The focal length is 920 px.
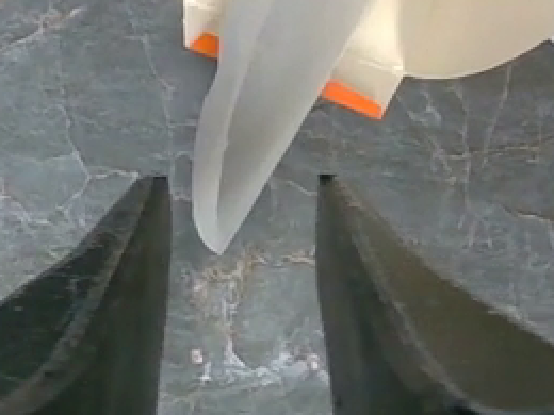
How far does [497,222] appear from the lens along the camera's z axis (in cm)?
21.9

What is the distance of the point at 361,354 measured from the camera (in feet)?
0.334

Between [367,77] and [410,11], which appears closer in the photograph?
[410,11]

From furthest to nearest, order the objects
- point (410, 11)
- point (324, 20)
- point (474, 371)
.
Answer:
1. point (410, 11)
2. point (324, 20)
3. point (474, 371)

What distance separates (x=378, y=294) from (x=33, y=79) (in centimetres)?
11.6

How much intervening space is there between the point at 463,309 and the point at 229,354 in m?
0.124

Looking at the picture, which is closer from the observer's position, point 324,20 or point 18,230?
point 324,20

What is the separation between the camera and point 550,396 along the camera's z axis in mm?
69

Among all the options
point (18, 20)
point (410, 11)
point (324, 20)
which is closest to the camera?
point (324, 20)

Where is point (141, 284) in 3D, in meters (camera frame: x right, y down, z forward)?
(-0.017, 0.009, 0.114)

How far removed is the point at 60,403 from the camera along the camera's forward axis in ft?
0.231

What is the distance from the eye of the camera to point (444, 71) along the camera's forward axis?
0.172m

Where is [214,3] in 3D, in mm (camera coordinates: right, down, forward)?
(-13, -41, 182)

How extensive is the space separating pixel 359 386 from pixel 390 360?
2.1 cm

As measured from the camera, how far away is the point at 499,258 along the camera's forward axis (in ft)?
0.725

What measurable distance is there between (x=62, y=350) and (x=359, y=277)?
0.035 metres

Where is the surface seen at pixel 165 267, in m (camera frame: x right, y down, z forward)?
(-0.017, 0.009, 0.142)

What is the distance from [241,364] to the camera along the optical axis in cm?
21.5

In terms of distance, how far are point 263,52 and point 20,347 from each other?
0.059 meters

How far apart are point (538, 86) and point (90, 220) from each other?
10.6cm

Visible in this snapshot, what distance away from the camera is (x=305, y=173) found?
0.677ft

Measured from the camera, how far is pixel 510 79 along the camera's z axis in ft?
0.690

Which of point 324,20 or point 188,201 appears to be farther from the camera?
point 188,201
